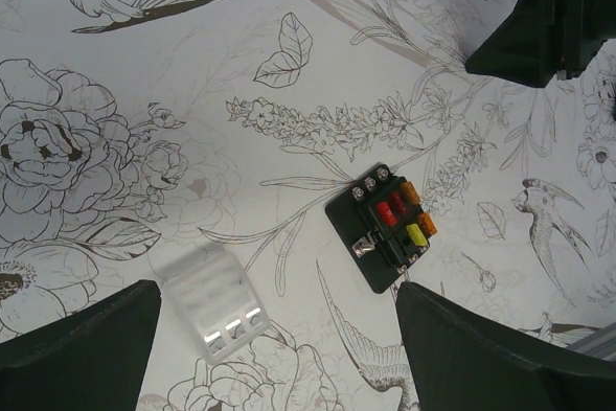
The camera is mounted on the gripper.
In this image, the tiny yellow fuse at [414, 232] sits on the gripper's right.
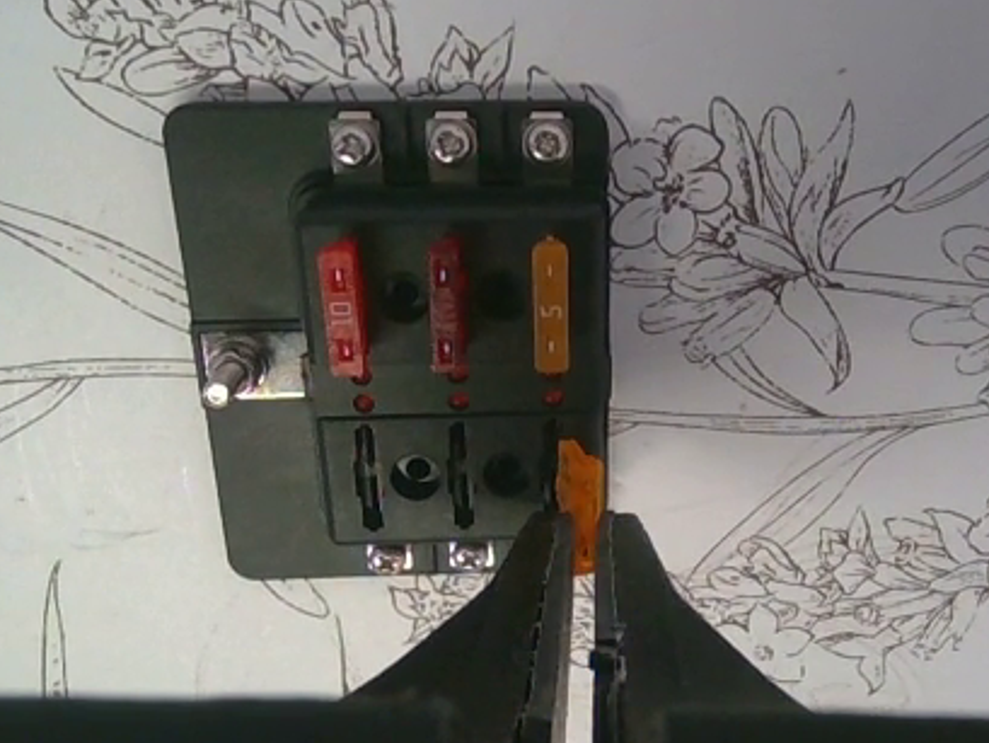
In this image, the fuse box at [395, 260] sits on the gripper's left.
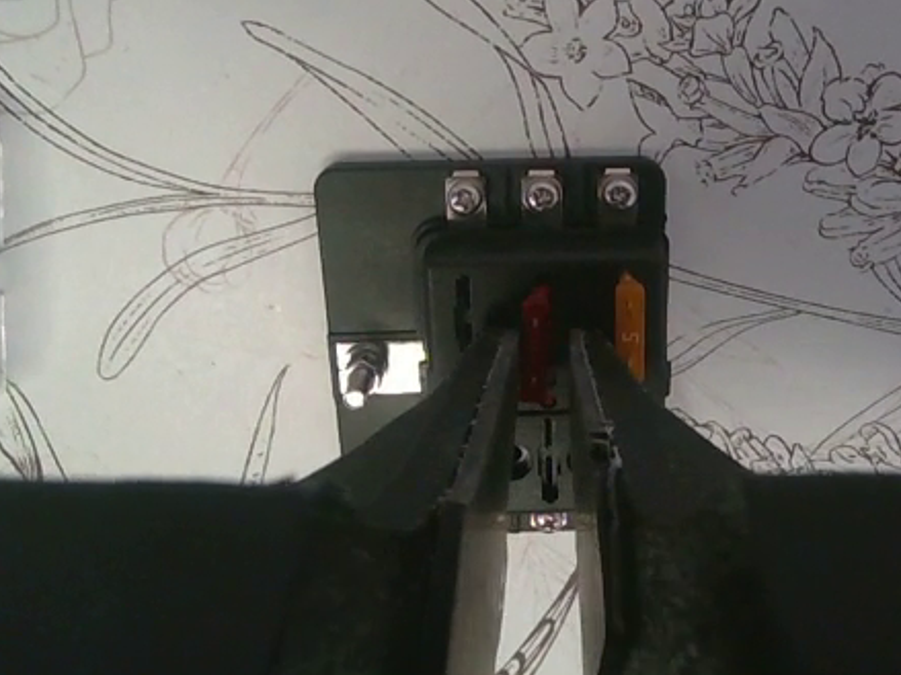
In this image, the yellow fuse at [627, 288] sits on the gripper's right.
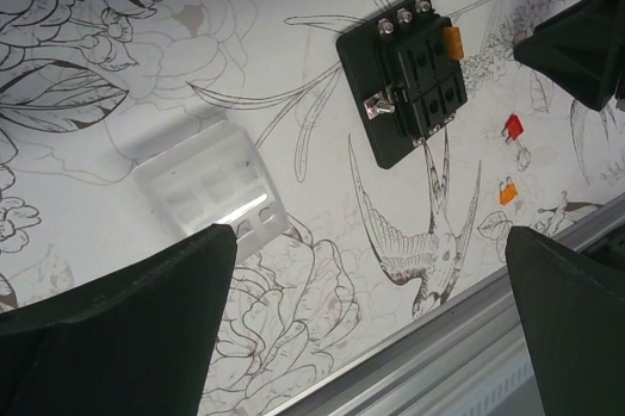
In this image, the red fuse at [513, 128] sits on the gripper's right.
